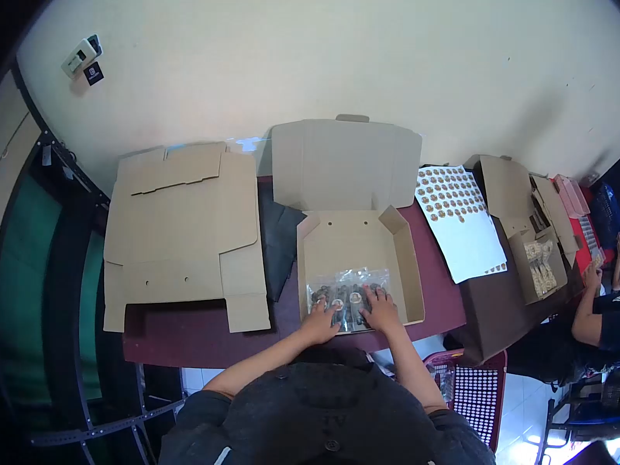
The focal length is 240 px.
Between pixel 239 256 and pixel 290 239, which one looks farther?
pixel 290 239

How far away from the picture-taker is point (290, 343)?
45.3 cm

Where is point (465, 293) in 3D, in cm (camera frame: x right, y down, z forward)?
(52.0, 20.7, 65.9)

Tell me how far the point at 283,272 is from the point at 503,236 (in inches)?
35.50

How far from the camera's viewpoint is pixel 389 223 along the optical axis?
74.2 centimetres

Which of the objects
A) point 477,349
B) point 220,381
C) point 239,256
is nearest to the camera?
point 220,381

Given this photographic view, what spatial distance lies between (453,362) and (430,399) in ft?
2.372

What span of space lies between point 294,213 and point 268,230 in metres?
0.110

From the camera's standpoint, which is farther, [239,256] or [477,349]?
[477,349]

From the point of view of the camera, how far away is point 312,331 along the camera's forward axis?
482 millimetres

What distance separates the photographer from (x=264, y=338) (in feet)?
1.914

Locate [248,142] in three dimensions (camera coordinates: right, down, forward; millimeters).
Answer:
(-202, -288, 705)

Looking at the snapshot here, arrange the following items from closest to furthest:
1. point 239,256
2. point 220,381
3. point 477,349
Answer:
1. point 220,381
2. point 239,256
3. point 477,349

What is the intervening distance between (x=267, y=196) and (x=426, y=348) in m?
1.342

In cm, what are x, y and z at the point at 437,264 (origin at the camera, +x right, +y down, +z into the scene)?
(41.5, 10.4, 69.4)

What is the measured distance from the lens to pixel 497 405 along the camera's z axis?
495mm

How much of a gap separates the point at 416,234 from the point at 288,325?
517 millimetres

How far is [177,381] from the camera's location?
1011mm

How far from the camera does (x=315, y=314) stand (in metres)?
0.551

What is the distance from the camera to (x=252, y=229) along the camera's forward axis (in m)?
0.558

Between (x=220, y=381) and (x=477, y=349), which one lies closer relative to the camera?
(x=220, y=381)

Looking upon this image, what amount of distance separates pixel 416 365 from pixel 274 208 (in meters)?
0.599

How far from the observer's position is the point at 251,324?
0.475 m
